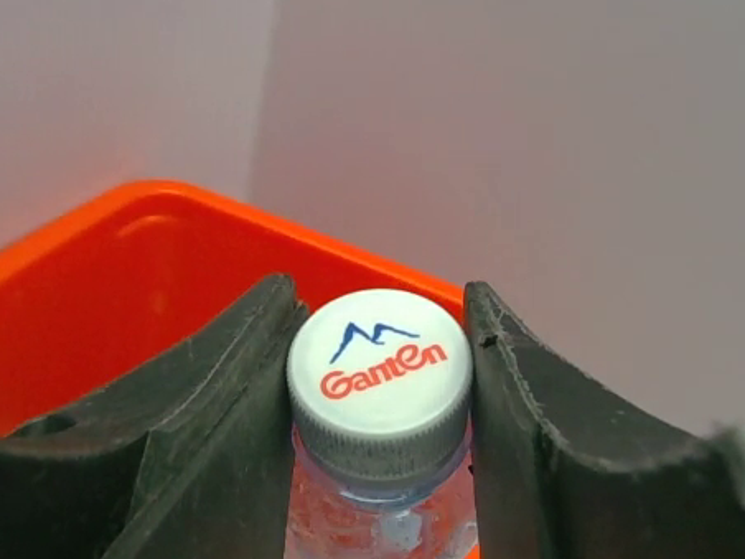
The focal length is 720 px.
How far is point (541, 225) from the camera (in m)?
0.613
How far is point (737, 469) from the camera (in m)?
0.032
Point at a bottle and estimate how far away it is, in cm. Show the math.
Location: (381, 512)
Opposite edges: (294, 443), (467, 443)
Span in the image = 467 − 294 = 173 px
Actual span ≈ 2.8 cm
Distance = focal length × actual span ÷ span in the image = 720 × 2.8 ÷ 173 = 11.7 cm
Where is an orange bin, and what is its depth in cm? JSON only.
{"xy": [114, 281], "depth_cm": 48.8}
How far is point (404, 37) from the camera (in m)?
0.587
